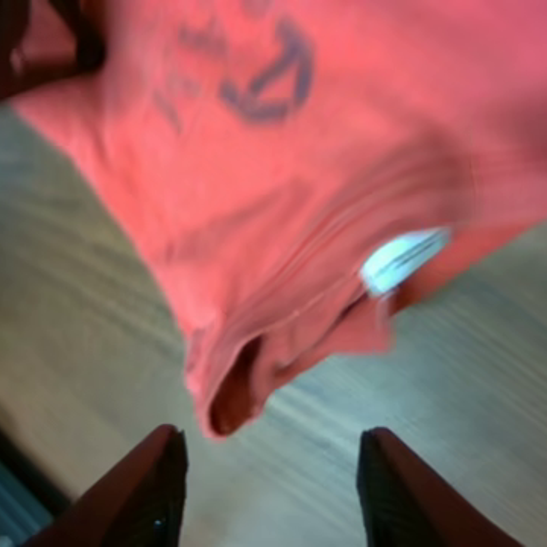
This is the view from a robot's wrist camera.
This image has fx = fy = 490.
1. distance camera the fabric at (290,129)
approx. 20.7 centimetres
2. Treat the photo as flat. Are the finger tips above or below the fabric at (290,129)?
below
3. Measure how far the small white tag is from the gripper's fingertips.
approx. 10.3 centimetres
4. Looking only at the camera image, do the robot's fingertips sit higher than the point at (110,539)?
yes
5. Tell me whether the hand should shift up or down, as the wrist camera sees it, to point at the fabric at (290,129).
up
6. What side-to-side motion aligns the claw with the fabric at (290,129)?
right 0.8 centimetres
